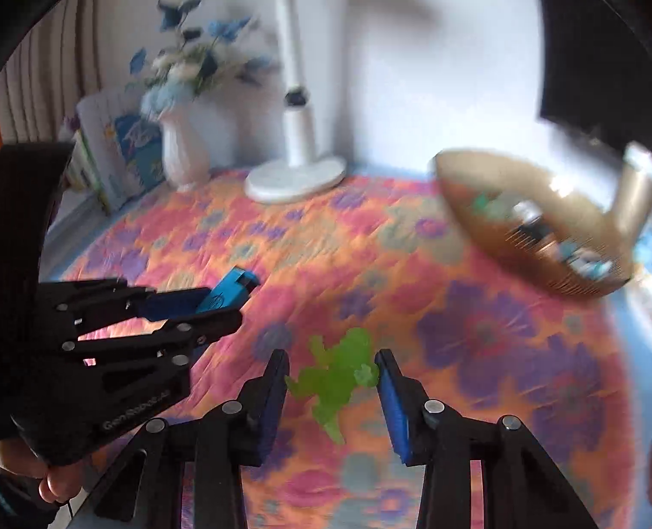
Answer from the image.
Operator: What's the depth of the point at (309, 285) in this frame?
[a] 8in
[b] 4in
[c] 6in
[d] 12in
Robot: [a] 8in
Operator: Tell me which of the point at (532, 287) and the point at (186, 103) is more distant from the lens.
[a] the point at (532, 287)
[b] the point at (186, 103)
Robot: [b] the point at (186, 103)
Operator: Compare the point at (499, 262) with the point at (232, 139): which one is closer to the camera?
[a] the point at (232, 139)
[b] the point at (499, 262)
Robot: [b] the point at (499, 262)
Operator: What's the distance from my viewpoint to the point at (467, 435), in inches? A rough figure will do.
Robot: 2in
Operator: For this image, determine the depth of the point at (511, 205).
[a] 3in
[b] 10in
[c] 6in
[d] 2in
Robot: [b] 10in
